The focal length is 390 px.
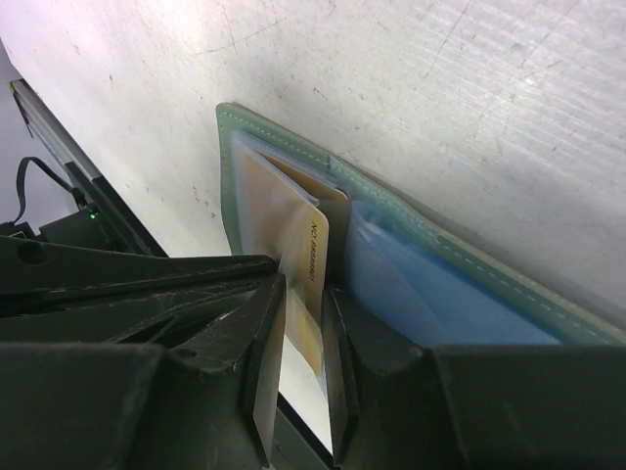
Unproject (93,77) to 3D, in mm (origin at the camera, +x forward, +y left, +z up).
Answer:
(264, 151, 108)

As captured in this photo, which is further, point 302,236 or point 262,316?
point 302,236

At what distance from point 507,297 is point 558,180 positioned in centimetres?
3.0

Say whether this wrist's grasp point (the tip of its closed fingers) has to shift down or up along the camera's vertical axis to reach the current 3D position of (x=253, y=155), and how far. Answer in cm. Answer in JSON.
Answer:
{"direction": "up", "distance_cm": 4.7}

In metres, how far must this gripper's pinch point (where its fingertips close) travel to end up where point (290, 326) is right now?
0.025

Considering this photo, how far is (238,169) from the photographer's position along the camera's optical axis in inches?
6.07

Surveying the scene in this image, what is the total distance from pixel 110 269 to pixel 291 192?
0.210ft

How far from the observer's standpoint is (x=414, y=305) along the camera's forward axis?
108 mm

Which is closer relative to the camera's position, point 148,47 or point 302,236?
point 302,236

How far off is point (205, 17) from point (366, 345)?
5.01 inches

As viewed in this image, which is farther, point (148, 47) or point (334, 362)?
point (148, 47)

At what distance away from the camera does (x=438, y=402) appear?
35mm

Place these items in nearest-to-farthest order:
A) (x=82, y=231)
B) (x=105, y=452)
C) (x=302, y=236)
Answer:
(x=105, y=452) < (x=302, y=236) < (x=82, y=231)

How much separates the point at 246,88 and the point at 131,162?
0.183m

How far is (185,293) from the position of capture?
0.132 metres

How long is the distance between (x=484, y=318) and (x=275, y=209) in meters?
0.077

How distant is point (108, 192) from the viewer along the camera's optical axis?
420 mm

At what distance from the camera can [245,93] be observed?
0.142 meters

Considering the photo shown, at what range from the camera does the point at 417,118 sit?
0.094 m

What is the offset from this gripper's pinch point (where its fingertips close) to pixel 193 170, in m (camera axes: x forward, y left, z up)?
(0.059, 0.061, 0.053)

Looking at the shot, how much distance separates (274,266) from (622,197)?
0.111 metres

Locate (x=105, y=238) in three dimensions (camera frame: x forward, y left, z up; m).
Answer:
(0.414, 0.223, -0.005)

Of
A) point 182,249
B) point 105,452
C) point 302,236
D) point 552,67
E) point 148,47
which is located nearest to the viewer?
point 105,452

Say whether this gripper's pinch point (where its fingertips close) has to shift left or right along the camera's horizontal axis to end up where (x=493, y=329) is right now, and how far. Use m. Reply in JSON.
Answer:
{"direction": "right", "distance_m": 0.048}

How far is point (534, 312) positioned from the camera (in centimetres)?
8.8

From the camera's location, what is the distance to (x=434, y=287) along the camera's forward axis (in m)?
0.101

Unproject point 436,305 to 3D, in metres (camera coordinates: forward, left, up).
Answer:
(0.103, -0.034, -0.019)
